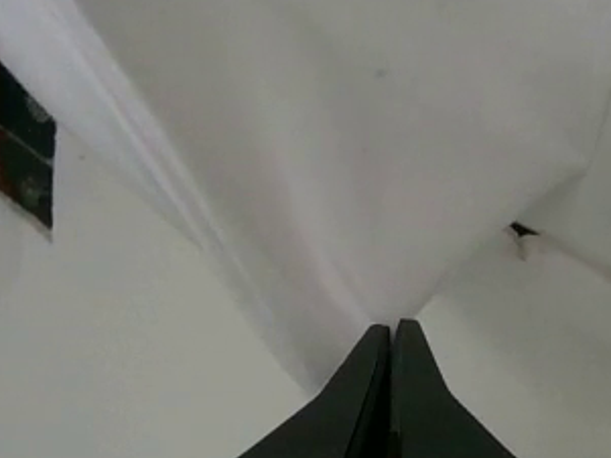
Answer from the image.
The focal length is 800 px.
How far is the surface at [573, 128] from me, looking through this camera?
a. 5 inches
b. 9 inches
b.
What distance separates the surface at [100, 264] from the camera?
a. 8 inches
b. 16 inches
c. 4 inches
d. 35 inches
b.
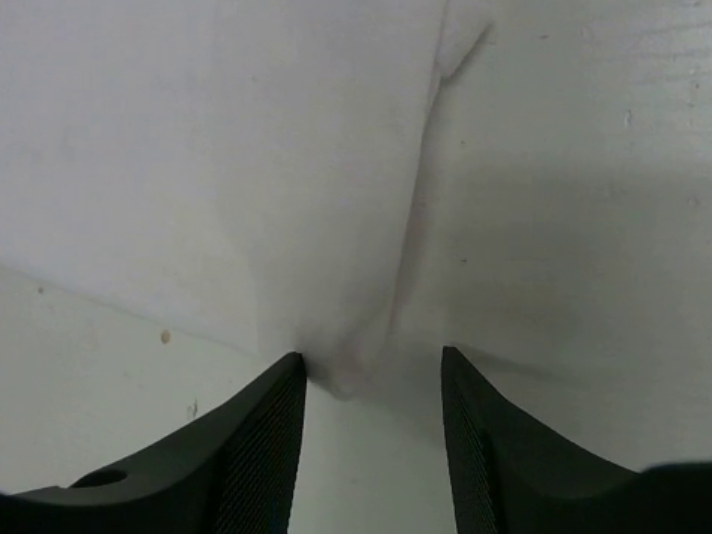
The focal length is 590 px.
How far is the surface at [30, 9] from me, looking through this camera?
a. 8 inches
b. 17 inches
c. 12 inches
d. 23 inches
a.
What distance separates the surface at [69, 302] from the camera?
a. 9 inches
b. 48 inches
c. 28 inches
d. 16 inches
a.
